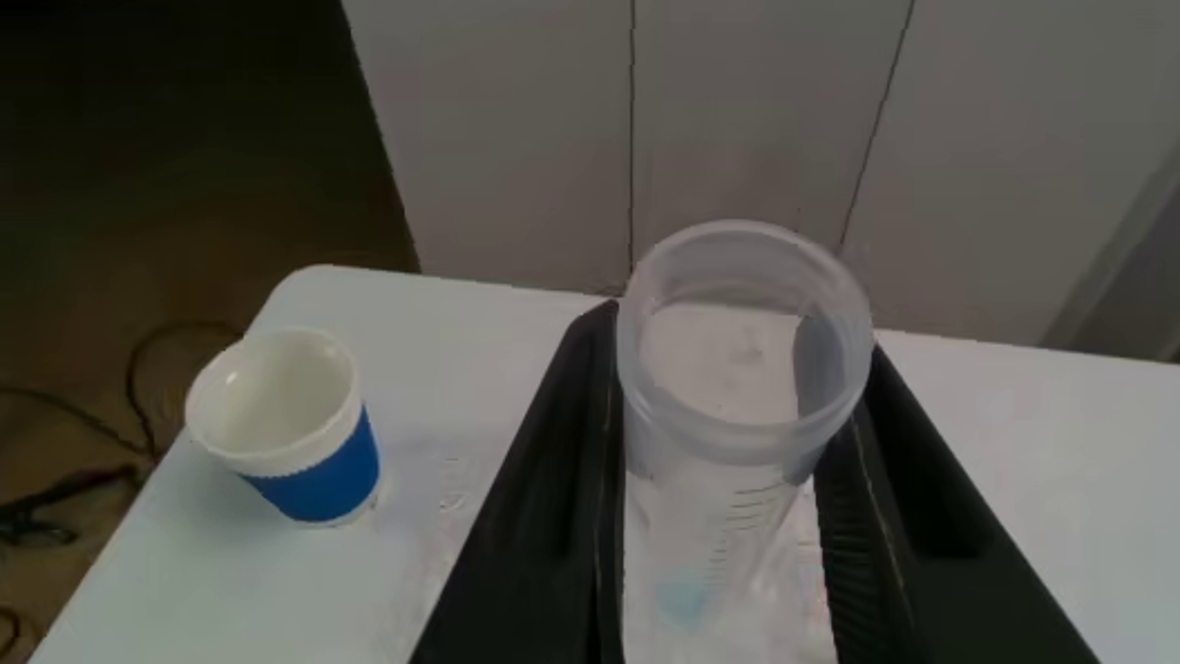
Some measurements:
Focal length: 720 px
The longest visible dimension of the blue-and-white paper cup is 103 millimeters.
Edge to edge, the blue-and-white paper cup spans 73 millimeters.
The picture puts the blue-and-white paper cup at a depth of 340 millimeters.
